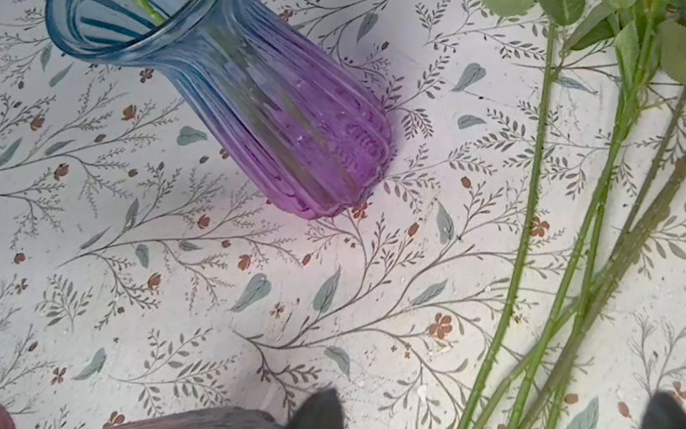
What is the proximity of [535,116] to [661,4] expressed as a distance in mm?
124

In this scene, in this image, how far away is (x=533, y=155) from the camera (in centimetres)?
40.6

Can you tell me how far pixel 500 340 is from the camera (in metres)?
0.38

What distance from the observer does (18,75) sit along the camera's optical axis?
2.263ft

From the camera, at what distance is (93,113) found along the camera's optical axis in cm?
62.1

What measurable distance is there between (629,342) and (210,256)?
32.2cm

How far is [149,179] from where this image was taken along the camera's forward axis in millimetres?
559

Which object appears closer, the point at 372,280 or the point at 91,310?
the point at 372,280

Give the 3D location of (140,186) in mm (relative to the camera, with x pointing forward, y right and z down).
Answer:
(562, -166, -29)

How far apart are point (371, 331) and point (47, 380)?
25.9cm

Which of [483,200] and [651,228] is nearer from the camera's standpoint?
[651,228]

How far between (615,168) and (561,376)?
137 mm

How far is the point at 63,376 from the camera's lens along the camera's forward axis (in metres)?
0.52

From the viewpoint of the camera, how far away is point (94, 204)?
577mm

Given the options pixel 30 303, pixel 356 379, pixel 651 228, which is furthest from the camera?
pixel 30 303

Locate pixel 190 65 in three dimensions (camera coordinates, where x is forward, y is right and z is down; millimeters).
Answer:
(315, -74, -74)

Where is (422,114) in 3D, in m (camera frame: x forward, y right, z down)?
(0.460, 0.065, -0.077)

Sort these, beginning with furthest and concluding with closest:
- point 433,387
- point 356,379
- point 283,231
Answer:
point 283,231 → point 356,379 → point 433,387

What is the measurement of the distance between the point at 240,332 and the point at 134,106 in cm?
25.4

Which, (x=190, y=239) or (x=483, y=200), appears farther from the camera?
(x=190, y=239)

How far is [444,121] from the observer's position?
1.473ft

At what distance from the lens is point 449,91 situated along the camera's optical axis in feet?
1.49

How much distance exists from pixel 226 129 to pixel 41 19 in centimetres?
46.4
